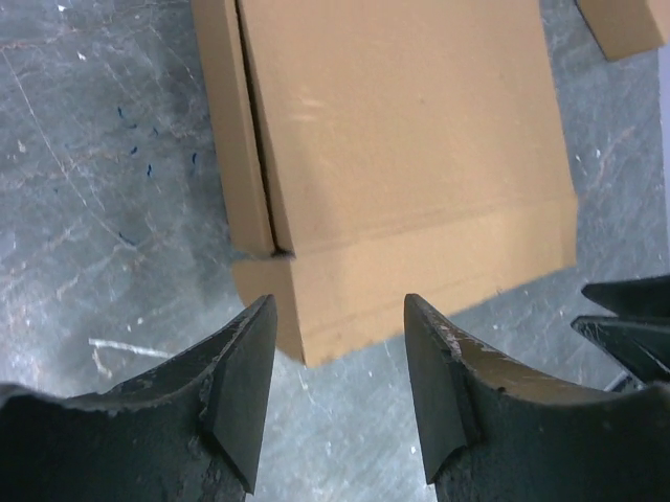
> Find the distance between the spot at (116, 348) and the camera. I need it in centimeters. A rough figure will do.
Maybe 24 cm.
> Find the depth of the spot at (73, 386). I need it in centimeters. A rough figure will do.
It's about 23 cm away.
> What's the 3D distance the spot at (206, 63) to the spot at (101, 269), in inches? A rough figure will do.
5 in or so.
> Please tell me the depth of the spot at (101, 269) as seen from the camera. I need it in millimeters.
Roughly 232 mm.
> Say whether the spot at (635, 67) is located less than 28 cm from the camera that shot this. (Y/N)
N
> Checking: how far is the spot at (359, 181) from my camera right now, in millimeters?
Depth: 223 mm.
